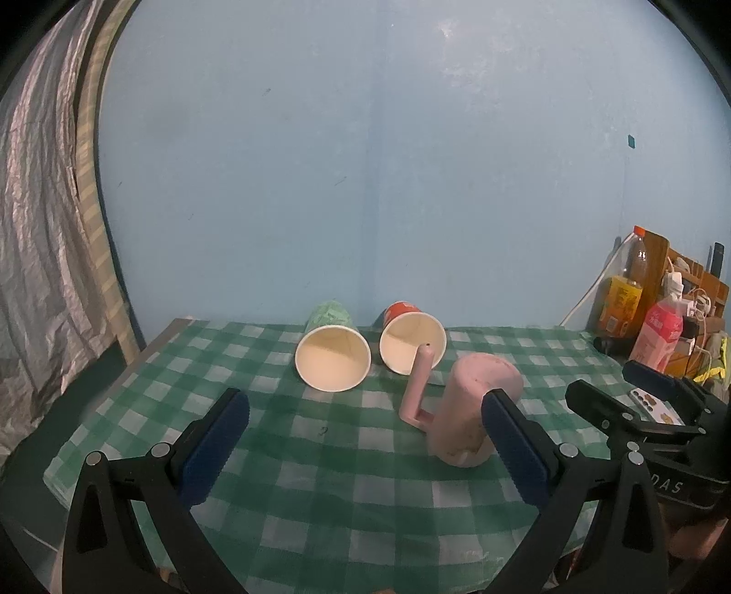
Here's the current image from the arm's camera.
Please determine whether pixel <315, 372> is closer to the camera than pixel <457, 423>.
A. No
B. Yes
A
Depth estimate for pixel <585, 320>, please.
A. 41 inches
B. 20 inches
B
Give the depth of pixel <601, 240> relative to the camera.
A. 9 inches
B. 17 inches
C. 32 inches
B
